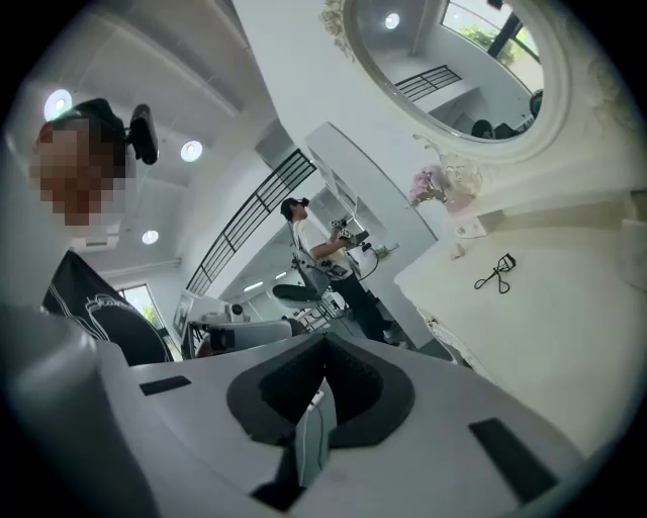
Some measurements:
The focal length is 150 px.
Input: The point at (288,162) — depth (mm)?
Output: Close to 2690 mm.
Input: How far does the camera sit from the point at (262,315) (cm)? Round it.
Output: Its depth is about 455 cm.
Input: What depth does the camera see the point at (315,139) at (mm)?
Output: Estimated at 912 mm.
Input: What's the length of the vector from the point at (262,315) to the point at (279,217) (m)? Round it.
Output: That's roughly 3.30 m.
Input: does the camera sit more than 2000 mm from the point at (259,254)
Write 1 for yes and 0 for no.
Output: 1
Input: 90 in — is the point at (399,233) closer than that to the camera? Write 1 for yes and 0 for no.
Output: 1
